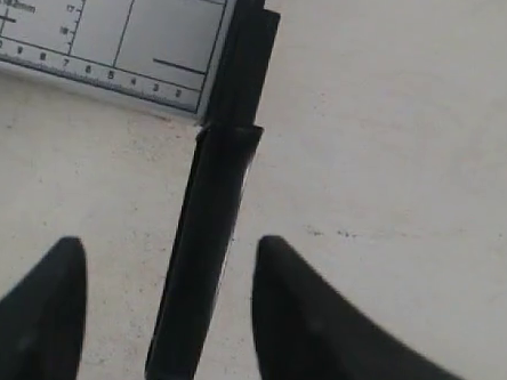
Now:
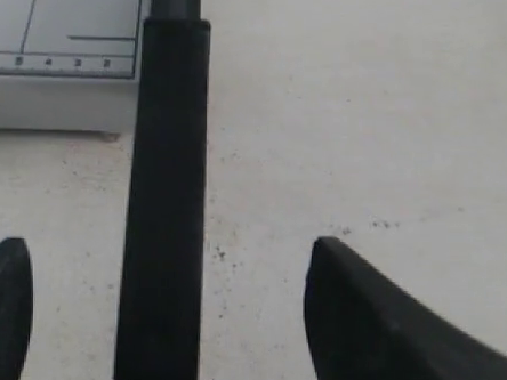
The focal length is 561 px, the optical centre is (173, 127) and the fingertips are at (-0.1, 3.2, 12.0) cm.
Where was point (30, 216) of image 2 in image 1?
[98, 169]
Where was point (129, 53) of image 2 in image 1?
[197, 87]
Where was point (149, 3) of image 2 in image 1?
[222, 44]
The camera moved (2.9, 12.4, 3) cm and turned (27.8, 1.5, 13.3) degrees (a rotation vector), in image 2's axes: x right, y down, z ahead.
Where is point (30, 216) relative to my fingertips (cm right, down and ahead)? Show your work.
In image 1: (98, 169)
Lens distortion: small
With the camera's turn undone = (98, 169) rotated by (-27.8, -1.5, -13.3) degrees = (117, 500)
Parallax in y = 500 - 216 = 284 px
Pixels from centre = 500 - 127 = 373 px
Depth = (focal length * move down - pixels from centre * move ahead) / parallax = (561 * 12.4 - 373 * 3) / 284 = (6956.4 - 1119) / 284 = 5837.4 / 284 = 20.6 cm
Right of the camera = (x - centre x) * depth / focal length = (30 - 173) * 20.6 / 561 = -5.3 cm
Down from the camera = (y - centre y) * depth / focal length = (216 - 127) * 20.6 / 561 = 3.3 cm
From the fingertips = (right, down, depth) - fingertips = (-5.3, 3.3, 20.6) - (-0.1, 3.2, 12.0) = (-5.2, 0.1, 8.6) cm
Would the fingertips close on that exact spot? no
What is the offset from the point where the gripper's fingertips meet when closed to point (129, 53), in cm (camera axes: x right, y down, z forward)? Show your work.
In image 1: (197, 87)
Lens distortion: small
With the camera's turn undone = (197, 87) rotated by (-27.8, -1.5, -13.3) degrees = (207, 367)
Parallax in y = 367 - 53 = 314 px
Pixels from centre = 367 - 127 = 240 px
Depth = (focal length * move down - pixels from centre * move ahead) / parallax = (561 * 12.4 - 240 * 3) / 314 = (6956.4 - 720) / 314 = 6236.4 / 314 = 19.9 cm
Right of the camera = (x - centre x) * depth / focal length = (129 - 173) * 19.9 / 561 = -1.6 cm
Down from the camera = (y - centre y) * depth / focal length = (53 - 127) * 19.9 / 561 = -2.6 cm
From the fingertips = (right, down, depth) - fingertips = (-1.6, -2.6, 19.9) - (-0.1, 3.2, 12.0) = (-1.5, -5.8, 7.9) cm
Would the fingertips close on that exact spot? no
